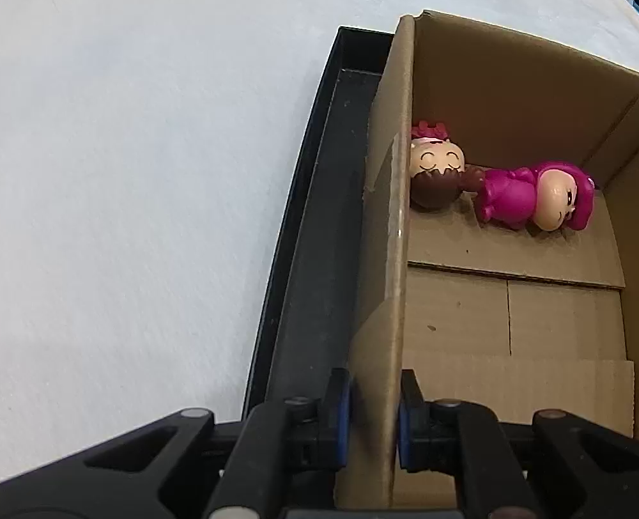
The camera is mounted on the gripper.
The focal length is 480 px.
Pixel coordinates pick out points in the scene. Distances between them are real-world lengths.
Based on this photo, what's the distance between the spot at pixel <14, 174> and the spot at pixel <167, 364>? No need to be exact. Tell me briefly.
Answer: Roughly 16 cm in a straight line.
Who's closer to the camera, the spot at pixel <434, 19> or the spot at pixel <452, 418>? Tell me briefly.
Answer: The spot at pixel <452, 418> is in front.
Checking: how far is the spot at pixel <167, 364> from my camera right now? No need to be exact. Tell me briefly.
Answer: It's 20 cm away.
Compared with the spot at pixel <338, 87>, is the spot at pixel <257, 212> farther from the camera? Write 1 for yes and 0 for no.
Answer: 0
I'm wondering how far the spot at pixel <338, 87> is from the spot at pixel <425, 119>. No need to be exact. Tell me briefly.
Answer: Estimated: 7 cm.
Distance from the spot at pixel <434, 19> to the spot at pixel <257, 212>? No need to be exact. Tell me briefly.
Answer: Straight line: 12 cm.
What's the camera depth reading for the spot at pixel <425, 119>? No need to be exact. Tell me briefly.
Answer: 22 cm or so.
